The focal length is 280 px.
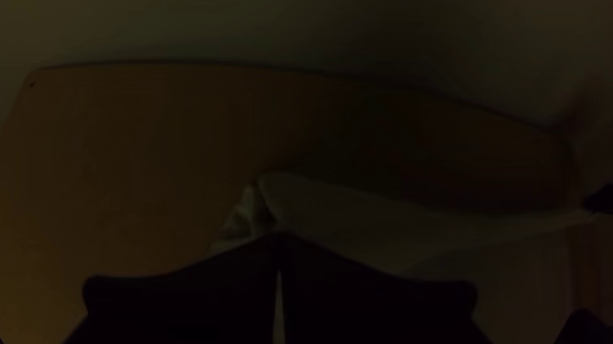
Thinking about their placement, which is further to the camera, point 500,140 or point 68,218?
point 500,140

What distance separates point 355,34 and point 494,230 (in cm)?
29.0

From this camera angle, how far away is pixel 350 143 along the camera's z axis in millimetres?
308

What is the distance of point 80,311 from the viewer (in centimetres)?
16.0

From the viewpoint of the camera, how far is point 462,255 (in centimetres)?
25.7

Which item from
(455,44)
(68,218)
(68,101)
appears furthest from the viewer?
(455,44)

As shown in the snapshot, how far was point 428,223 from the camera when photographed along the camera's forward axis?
0.247 m

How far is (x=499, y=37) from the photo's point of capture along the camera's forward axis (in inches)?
12.10

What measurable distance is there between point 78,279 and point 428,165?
392 millimetres

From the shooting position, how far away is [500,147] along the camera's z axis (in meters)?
0.396

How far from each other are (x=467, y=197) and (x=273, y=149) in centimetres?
25.2

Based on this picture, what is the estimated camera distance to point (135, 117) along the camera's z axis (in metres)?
0.255

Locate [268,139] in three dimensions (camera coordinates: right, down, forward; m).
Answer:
(-0.038, -0.033, 0.283)

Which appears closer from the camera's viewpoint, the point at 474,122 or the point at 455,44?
the point at 455,44

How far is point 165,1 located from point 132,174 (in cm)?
18.6

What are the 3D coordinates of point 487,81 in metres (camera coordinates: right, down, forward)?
(0.319, -0.152, 0.399)

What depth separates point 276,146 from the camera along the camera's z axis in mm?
282

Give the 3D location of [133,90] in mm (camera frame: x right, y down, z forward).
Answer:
(-195, -94, 268)

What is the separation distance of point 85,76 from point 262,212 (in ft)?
0.935

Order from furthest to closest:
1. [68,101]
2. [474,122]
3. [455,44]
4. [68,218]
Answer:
[474,122] > [455,44] > [68,101] > [68,218]

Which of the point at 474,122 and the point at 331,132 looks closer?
the point at 331,132

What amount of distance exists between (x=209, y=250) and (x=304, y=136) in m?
0.150

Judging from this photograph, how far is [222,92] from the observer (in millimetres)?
295
